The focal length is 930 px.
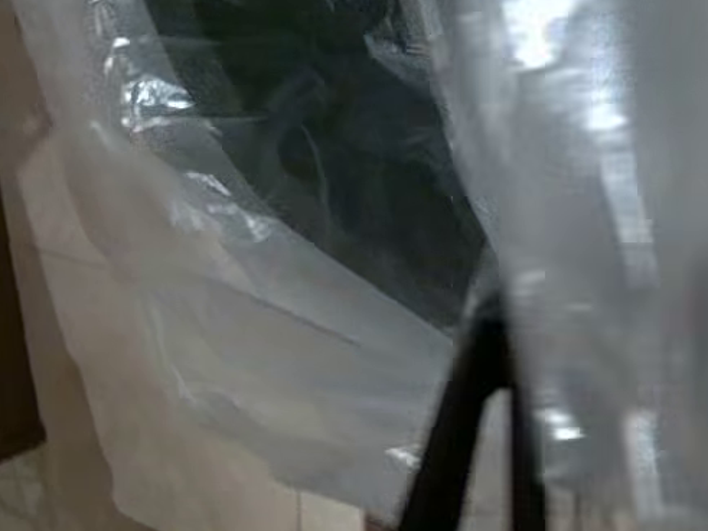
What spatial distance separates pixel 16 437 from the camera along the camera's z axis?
2.891 ft

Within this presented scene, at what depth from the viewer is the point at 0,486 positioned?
978 millimetres

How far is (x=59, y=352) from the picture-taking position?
0.844 metres

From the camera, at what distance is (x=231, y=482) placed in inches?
29.58

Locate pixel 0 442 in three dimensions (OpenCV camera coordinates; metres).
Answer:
(-0.300, 0.156, 0.874)

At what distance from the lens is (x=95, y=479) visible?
2.851 ft

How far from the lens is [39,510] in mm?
945

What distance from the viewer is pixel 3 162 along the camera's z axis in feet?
2.667

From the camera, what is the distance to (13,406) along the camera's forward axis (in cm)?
87.3

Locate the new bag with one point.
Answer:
(632, 188)

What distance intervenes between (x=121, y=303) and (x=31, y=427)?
18.3cm

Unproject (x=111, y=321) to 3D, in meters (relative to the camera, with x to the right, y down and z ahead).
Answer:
(-0.187, 0.046, 0.791)
